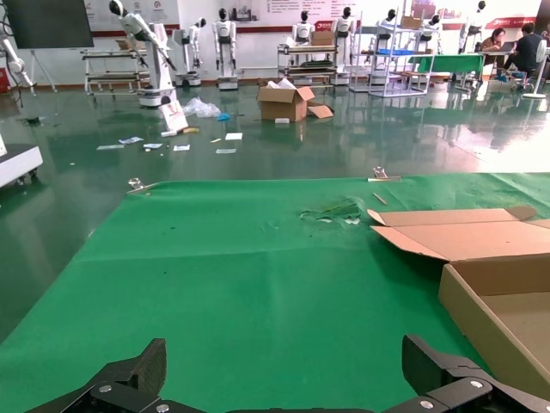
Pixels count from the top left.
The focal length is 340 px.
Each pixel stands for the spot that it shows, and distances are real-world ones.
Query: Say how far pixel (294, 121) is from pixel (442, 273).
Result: 146.2 inches
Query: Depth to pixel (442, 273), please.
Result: 16.4 inches
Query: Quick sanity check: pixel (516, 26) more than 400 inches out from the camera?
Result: no
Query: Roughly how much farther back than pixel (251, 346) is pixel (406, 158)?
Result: 102.5 inches
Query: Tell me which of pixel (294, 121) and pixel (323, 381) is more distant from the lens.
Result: pixel (294, 121)
